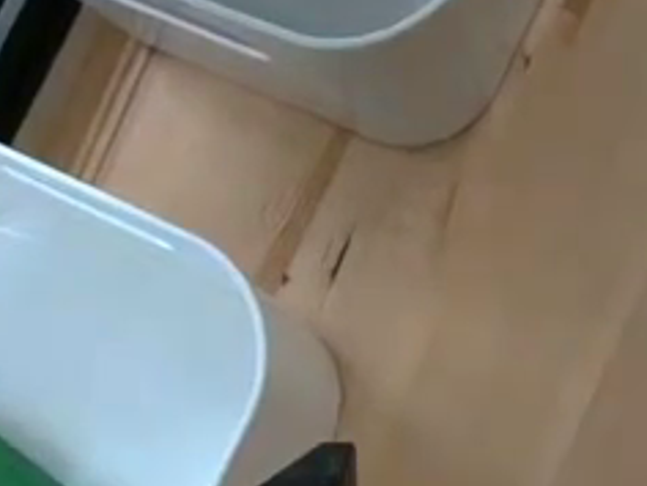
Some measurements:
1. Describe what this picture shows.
Two smooth containers with rounded corners sit on a wooden surface, with something green partly visible in the lower left corner and a dark tip at the bottom edge.
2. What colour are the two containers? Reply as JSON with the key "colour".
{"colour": "white"}
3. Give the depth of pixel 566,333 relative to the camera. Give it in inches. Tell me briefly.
In camera coordinates, pixel 566,333 has a depth of 8.4 inches.
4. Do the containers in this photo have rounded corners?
Yes, they do.
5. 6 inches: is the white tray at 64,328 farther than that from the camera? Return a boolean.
true
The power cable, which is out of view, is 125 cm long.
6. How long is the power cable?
The power cable is 125 cm long.
